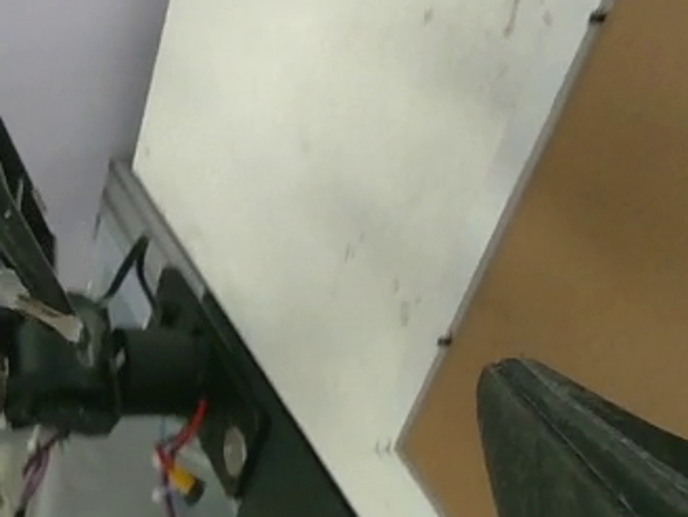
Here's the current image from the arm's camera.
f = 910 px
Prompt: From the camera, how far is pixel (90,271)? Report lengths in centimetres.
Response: 89.2

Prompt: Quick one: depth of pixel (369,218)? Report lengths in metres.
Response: 0.484

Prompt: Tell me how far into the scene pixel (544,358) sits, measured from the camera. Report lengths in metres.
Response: 0.343

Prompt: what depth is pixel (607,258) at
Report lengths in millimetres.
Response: 321

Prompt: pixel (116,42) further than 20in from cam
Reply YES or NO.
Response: YES

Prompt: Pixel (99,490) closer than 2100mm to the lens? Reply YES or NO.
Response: YES

